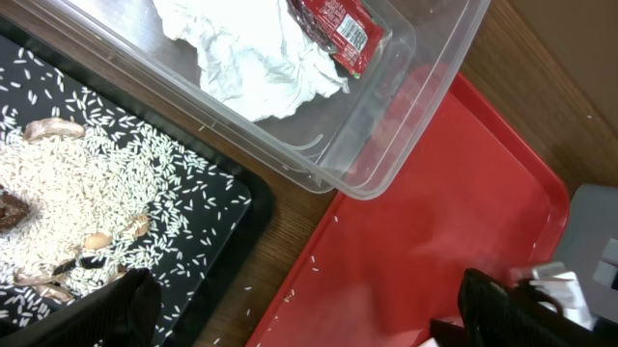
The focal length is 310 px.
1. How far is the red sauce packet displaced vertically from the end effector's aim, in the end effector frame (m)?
0.077 metres up
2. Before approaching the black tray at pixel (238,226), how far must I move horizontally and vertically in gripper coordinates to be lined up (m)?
0.059 metres left, 0.083 metres down
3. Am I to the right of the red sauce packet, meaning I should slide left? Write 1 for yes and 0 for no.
0
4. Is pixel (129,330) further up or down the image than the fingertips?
down
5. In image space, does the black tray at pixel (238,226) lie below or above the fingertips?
above
